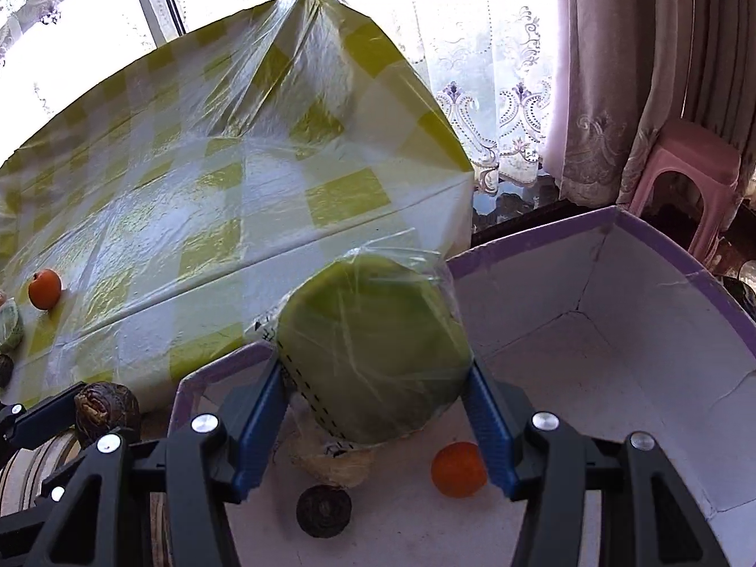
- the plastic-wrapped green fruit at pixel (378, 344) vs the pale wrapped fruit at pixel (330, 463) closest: plastic-wrapped green fruit
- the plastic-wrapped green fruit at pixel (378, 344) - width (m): 0.05
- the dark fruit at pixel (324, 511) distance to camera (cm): 19
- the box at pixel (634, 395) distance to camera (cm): 21
